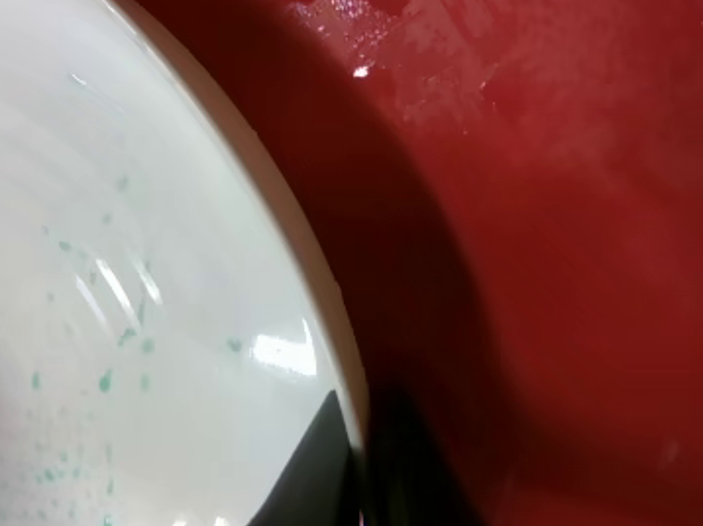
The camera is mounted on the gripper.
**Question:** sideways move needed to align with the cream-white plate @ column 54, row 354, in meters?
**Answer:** For the cream-white plate @ column 54, row 354: 0.061 meters to the left.

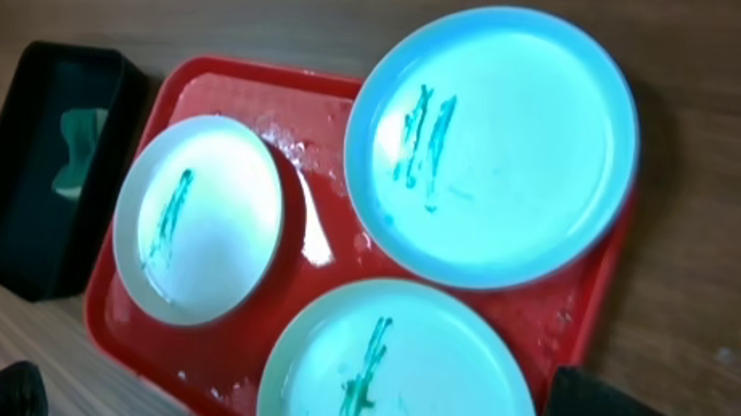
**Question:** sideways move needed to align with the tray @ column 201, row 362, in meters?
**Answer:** For the tray @ column 201, row 362: 0.082 meters to the left.

